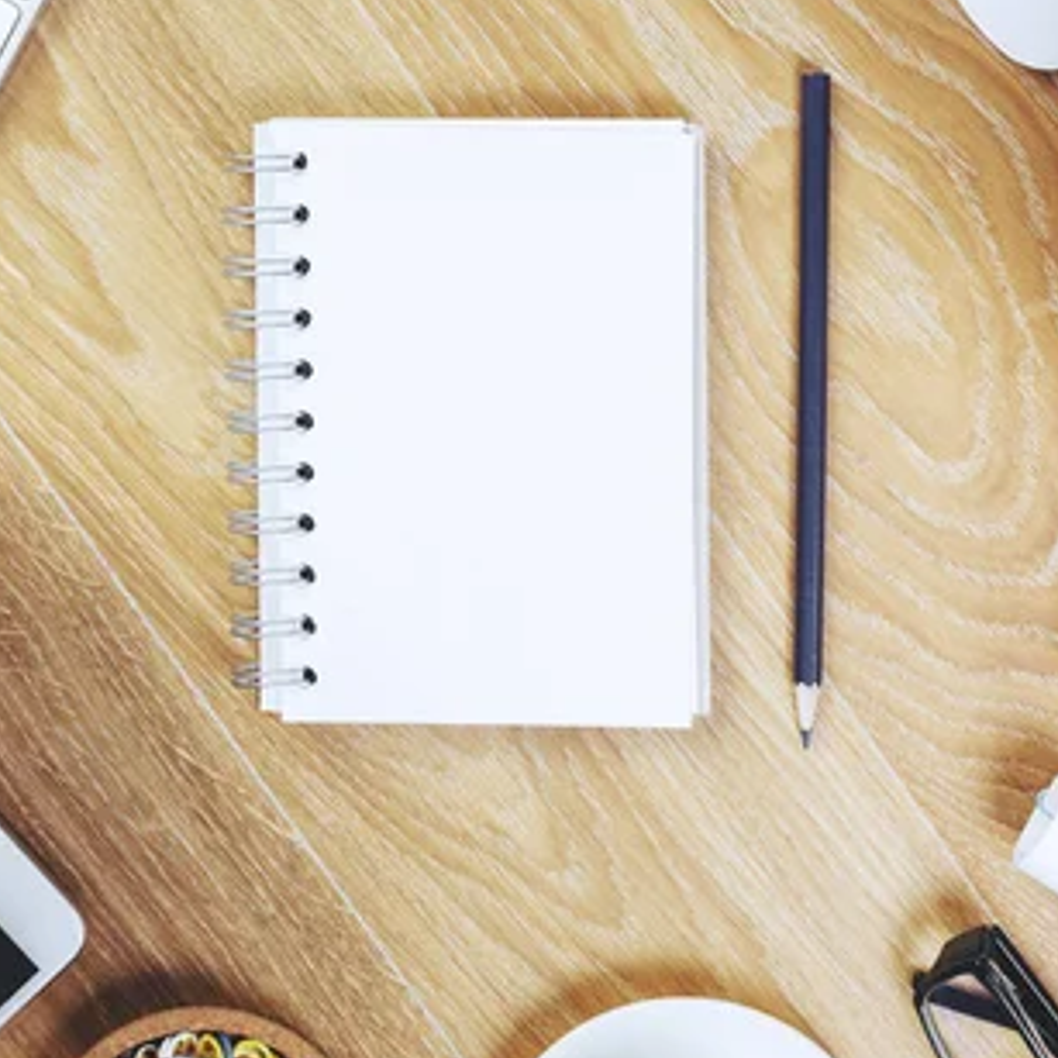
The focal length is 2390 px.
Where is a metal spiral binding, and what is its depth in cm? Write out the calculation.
Position in the image: (270, 425)
Endpoints: (270, 156), (270, 687)
Apparent size = 687 − 156 = 531 px
Physical size ≈ 13.8 cm
Distance = focal length × physical size / apparent size = 2390 × 13.8 / 531 = 62.1 cm
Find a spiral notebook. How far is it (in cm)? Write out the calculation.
Position in the image: (477, 425)
Endpoints: (470, 122), (484, 721)
Apparent size = √((484 − 470)² + (721 − 122)²) = 599 px
Physical size ≈ 15.5 cm
Distance = focal length × physical size / apparent size = 2390 × 15.5 / 599 = 61.8 cm
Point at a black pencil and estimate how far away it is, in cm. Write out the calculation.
Position in the image: (815, 398)
Endpoints: (808, 742), (815, 74)
Apparent size = √((815 − 808)² + (742 − 74)²) = 668 px
Physical size ≈ 17.4 cm
Distance = focal length × physical size / apparent size = 2390 × 17.4 / 668 = 62.3 cm
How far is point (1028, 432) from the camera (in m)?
0.63
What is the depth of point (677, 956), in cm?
63.5
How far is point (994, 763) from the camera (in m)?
0.63
